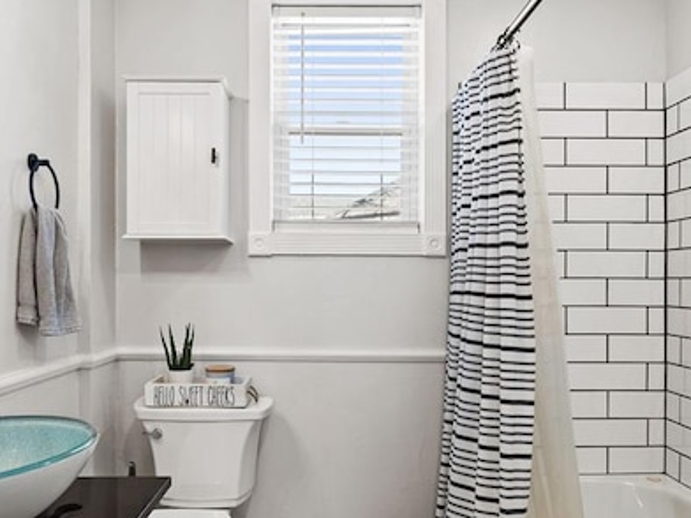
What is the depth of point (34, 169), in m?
1.887
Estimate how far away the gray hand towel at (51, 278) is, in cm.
184.9
